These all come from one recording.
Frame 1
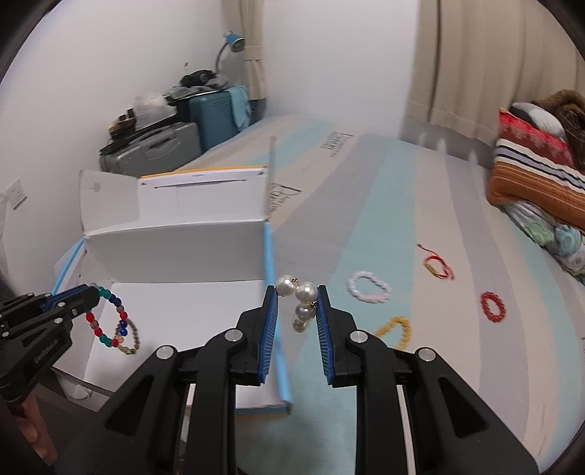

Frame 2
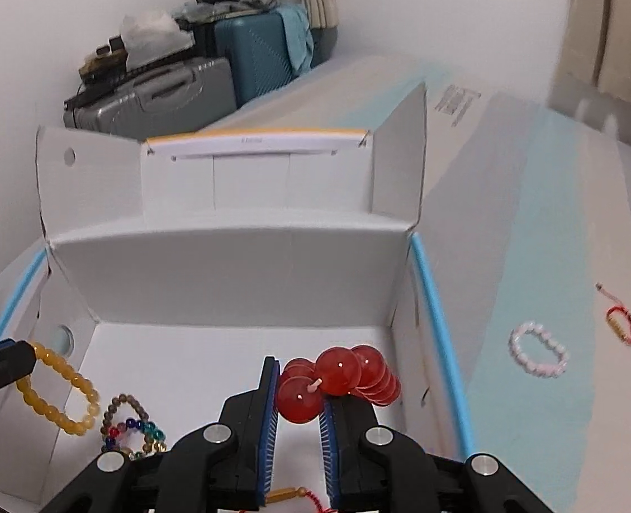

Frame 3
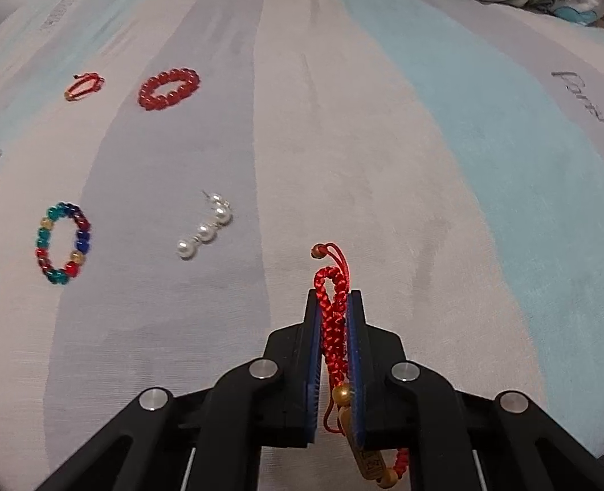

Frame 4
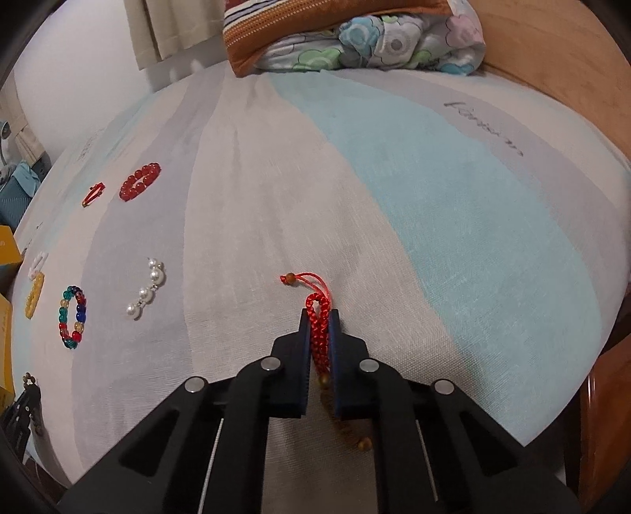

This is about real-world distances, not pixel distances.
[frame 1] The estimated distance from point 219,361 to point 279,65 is 55.2 inches.
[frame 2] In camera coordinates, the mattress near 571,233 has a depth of 18.1 inches.
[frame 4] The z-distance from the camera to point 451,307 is 4.6 inches.
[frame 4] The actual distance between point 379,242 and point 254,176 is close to 5.1 inches.
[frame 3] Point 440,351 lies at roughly 6.4 inches from the camera.
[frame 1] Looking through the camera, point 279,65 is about 39.8 inches away.
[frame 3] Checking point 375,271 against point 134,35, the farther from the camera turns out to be point 134,35.
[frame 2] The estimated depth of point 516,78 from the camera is 35.3 inches.
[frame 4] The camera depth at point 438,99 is 11.2 inches.
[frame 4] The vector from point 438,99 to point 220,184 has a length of 13.2 inches.
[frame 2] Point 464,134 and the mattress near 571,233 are 14.5 inches apart.
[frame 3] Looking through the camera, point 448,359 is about 6.3 inches away.
